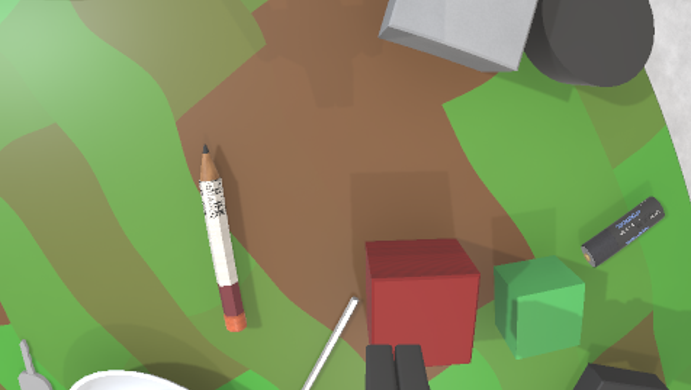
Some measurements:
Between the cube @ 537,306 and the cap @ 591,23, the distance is 5.0 inches.
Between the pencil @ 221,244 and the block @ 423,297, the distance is 3.7 inches.
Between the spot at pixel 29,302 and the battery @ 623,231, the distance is 13.3 inches.
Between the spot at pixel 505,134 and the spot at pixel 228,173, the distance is 5.1 inches.
